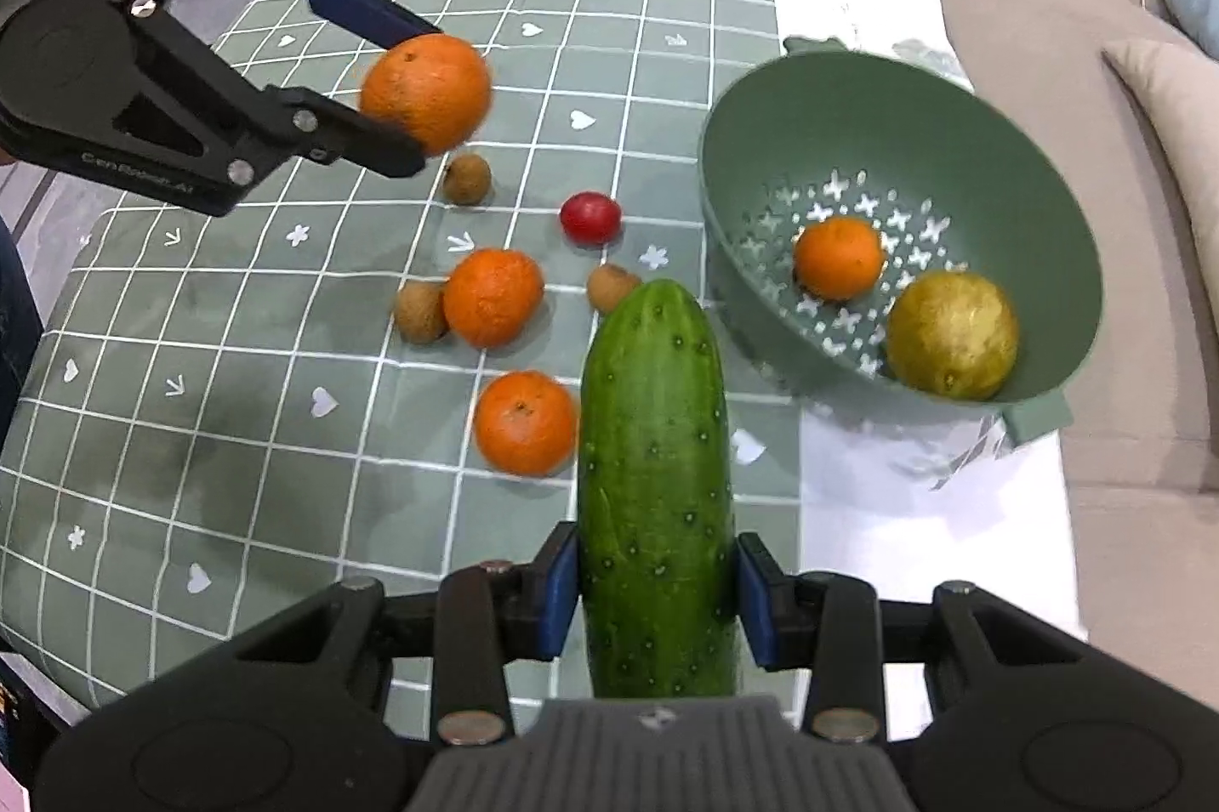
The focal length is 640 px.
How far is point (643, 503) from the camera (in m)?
0.124
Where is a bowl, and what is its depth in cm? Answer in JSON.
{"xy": [1053, 227], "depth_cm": 27.0}
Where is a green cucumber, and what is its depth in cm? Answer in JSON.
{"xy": [657, 484], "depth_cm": 12.5}
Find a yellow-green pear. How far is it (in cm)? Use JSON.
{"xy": [952, 333], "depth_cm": 24.8}
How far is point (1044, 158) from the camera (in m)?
0.268
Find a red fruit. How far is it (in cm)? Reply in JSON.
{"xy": [589, 218], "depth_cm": 29.9}
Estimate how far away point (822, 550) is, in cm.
26.6
